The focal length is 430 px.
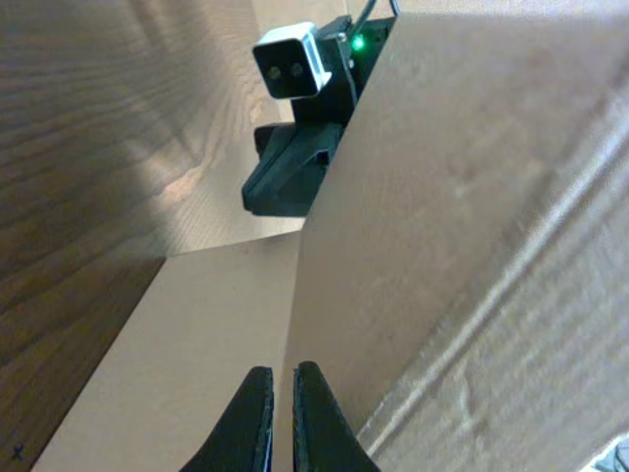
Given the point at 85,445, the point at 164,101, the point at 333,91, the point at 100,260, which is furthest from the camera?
the point at 164,101

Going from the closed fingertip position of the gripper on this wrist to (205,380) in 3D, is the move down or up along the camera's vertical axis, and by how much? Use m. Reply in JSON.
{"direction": "down", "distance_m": 0.026}

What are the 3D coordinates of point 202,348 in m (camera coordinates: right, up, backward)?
(-0.052, -0.052, -0.192)

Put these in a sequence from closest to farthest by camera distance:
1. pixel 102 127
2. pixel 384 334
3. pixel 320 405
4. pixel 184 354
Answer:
pixel 320 405 → pixel 384 334 → pixel 184 354 → pixel 102 127

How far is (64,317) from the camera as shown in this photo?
7.36 inches

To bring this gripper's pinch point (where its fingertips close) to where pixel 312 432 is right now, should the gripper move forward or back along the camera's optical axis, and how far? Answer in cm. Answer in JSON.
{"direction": "back", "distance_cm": 3.1}

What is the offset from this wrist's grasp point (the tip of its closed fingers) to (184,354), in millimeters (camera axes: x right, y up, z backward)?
(-52, -21, -97)

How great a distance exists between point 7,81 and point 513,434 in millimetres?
226

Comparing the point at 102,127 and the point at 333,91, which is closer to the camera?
the point at 102,127

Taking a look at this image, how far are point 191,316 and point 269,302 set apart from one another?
0.145 feet

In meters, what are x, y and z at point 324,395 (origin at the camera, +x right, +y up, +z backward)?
(0.002, -0.029, -0.078)

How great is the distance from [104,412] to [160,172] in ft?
0.60

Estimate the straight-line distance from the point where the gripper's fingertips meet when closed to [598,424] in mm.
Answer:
70

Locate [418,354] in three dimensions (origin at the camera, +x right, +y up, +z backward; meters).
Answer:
(0.021, -0.024, -0.087)

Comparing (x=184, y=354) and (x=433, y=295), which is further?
(x=184, y=354)

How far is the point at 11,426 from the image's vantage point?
0.15m

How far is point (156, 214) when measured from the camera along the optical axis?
0.29 meters

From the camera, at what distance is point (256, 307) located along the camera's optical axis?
20.8 centimetres

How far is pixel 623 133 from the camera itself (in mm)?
68

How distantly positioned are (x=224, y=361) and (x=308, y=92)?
0.597ft

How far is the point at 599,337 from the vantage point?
8.6 cm

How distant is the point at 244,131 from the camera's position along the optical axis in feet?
1.89

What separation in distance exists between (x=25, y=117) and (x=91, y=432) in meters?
0.14

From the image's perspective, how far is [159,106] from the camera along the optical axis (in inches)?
12.79

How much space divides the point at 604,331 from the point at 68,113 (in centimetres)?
24.1

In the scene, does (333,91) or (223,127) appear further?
(223,127)

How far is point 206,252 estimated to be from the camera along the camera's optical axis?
28.5 cm
